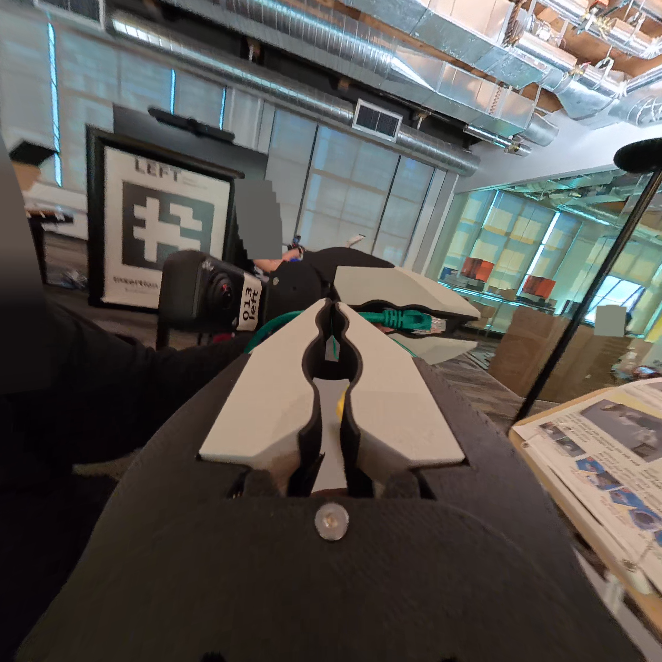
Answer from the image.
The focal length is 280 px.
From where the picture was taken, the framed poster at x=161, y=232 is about 0.534 m away.
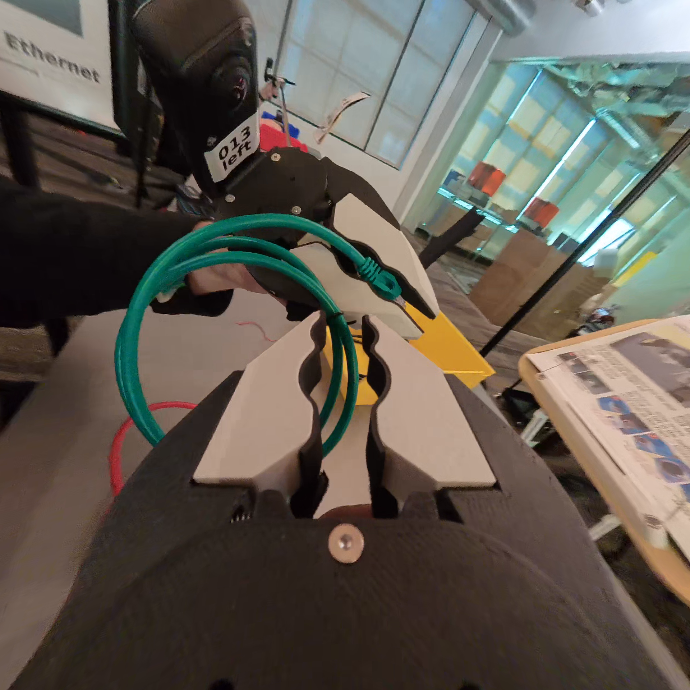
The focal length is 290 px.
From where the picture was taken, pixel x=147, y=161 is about 1.735 m away.
